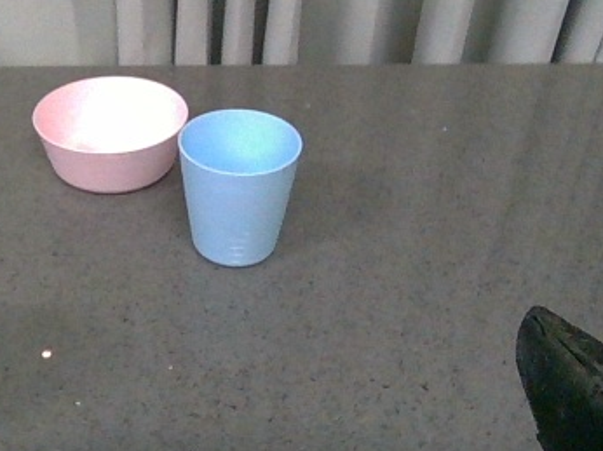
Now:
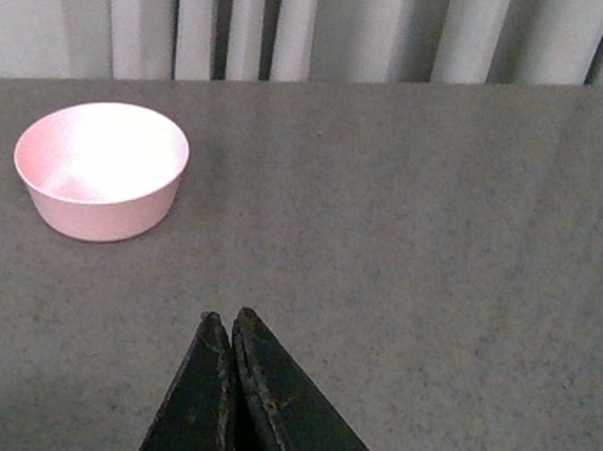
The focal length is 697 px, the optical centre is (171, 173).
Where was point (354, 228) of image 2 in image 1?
[338, 181]
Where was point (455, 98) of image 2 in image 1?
[432, 76]
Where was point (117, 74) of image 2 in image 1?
[122, 60]
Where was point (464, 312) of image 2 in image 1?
[435, 244]
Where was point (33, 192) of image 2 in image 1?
[51, 148]
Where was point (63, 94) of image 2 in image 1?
[74, 76]
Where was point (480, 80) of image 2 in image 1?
[455, 61]
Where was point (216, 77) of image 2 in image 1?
[213, 62]
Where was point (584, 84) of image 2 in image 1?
[551, 62]
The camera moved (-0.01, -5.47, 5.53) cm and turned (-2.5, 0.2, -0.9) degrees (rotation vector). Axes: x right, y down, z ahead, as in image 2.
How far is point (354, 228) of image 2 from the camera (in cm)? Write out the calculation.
In image 1: (338, 181)
Lens distortion: small
Without the rotation = (338, 181) rotated by (2.5, -0.2, 0.9) degrees = (336, 153)
Disparity in y = 153 - 228 = -75 px
Pixels from centre = 153 - 173 = -20 px
Depth = (focal length * move down - pixels from centre * move ahead) / disparity = (697 * (-5.47) - (-20) * 5.53) / (-75) = (-3812.59 - (-110.6)) / (-75) = -3701.99 / (-75) = 49.4 cm
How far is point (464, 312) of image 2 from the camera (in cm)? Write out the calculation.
In image 1: (435, 244)
Lens distortion: small
Without the rotation = (435, 244) rotated by (2.5, -0.2, 0.9) degrees = (430, 217)
Disparity in y = 217 - 312 = -95 px
Pixels from centre = 217 - 173 = 44 px
Depth = (focal length * move down - pixels from centre * move ahead) / disparity = (697 * (-5.47) - 44 * 5.53) / (-95) = (-3812.59 - 243.32) / (-95) = -4055.91 / (-95) = 42.7 cm
